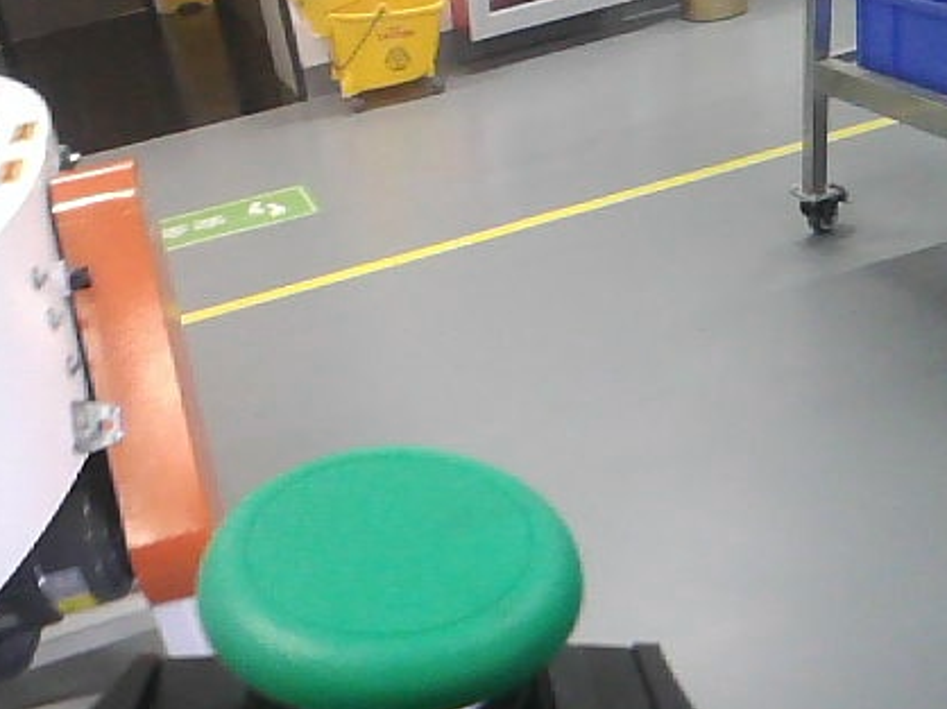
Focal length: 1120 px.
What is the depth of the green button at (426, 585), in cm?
10.0
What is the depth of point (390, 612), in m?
0.097
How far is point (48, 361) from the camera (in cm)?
101.5
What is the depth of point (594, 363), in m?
2.220
